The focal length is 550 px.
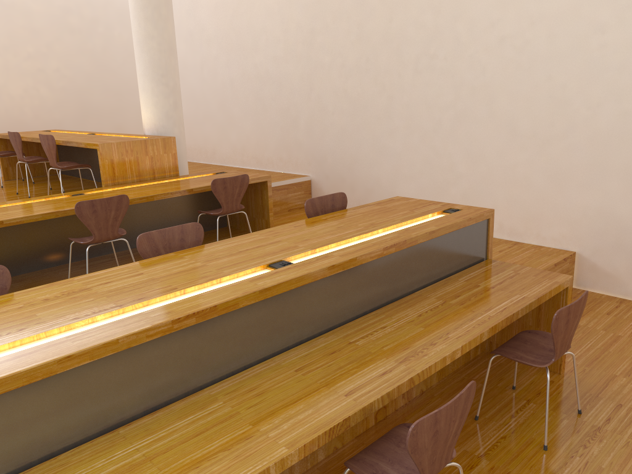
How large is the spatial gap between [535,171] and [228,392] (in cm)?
358

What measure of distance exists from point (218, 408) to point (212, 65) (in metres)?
6.52

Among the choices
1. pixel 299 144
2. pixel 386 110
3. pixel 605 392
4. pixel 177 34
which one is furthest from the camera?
pixel 177 34

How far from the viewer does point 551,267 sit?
4207mm

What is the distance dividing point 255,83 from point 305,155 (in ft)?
4.08

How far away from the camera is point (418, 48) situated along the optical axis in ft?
17.1

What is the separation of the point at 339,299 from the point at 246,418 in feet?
2.73

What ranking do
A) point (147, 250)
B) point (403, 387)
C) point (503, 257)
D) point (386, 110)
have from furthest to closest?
point (386, 110) → point (503, 257) → point (147, 250) → point (403, 387)

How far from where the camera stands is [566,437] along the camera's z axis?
8.73ft

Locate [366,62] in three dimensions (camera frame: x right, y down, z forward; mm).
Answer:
(528, -1808, 5676)

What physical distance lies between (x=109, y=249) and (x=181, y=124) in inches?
64.3

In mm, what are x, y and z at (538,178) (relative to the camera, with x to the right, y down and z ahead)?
(1881, -498, 4627)

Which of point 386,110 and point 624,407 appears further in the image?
point 386,110

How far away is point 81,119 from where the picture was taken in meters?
8.20

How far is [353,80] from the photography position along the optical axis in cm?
585

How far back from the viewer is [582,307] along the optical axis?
2.63m

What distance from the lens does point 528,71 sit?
4.50m

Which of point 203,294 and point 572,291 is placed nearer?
point 203,294

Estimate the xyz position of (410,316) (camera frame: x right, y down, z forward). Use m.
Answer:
(0.46, 0.38, 2.63)

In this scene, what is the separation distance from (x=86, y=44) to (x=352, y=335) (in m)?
7.42

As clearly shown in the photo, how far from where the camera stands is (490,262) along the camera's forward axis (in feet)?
11.1

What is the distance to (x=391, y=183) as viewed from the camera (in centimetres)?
577

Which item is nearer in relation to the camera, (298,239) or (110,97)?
(298,239)
